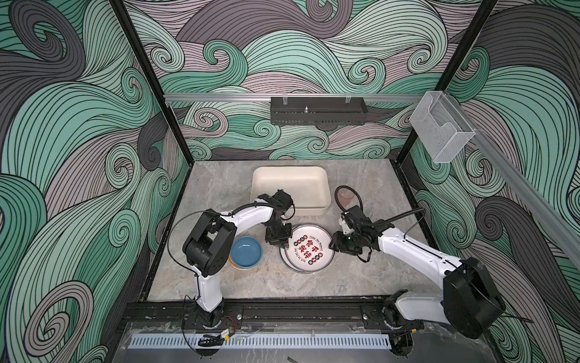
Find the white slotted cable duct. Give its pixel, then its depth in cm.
(304, 340), 71.0 cm
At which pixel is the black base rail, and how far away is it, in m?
(142, 313), 0.762 m
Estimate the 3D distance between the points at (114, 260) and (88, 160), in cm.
33.4
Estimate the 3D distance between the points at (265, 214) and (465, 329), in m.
0.501
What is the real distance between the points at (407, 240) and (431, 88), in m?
0.779
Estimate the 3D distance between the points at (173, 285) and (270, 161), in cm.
73.9
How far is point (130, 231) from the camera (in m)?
0.801
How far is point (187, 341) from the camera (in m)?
0.705
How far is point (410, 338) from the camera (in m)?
0.712
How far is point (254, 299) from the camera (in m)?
0.815
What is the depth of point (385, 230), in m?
0.603
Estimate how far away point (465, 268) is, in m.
0.456
